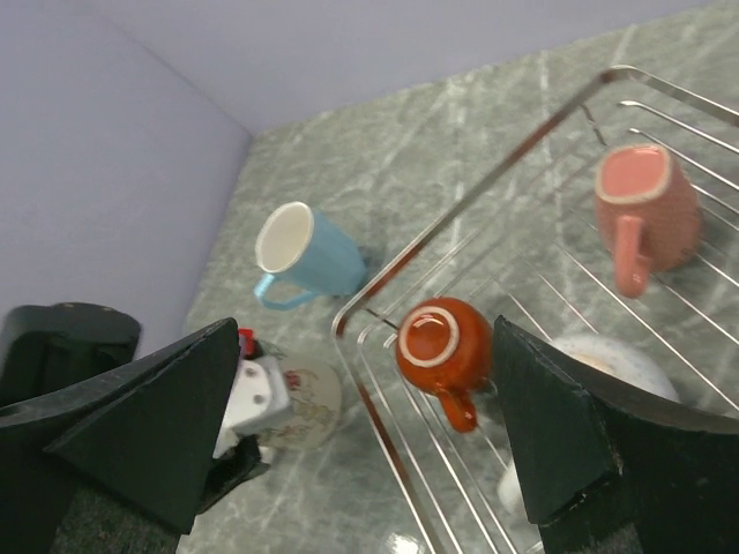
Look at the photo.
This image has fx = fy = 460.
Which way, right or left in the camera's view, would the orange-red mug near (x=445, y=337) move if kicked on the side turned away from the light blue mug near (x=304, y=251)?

left

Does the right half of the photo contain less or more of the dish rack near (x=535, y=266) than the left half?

more

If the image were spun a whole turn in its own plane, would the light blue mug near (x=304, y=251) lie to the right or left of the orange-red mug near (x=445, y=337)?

left

